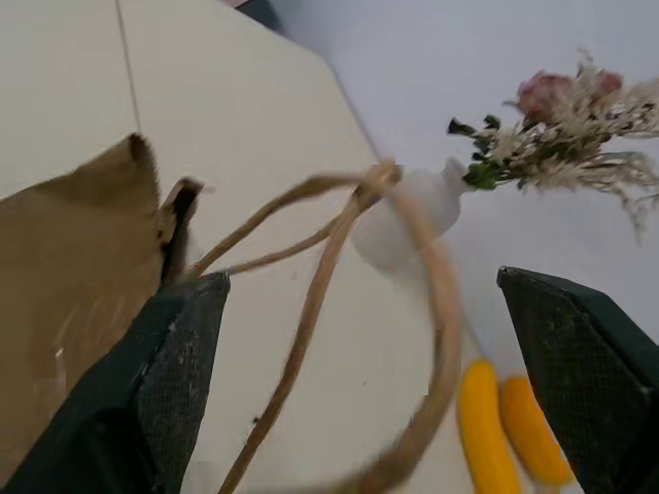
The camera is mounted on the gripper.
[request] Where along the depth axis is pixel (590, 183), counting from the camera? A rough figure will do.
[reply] 0.34m.
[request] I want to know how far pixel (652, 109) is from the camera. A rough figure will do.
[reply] 0.30m.
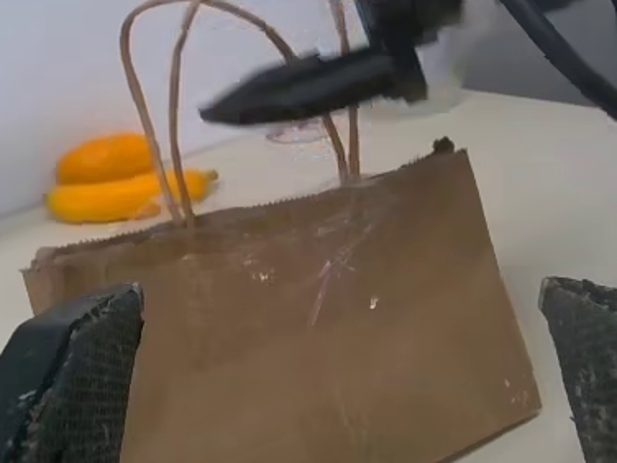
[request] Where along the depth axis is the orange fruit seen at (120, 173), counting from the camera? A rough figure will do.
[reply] 0.67m.
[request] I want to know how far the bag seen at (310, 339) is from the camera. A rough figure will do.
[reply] 0.26m.
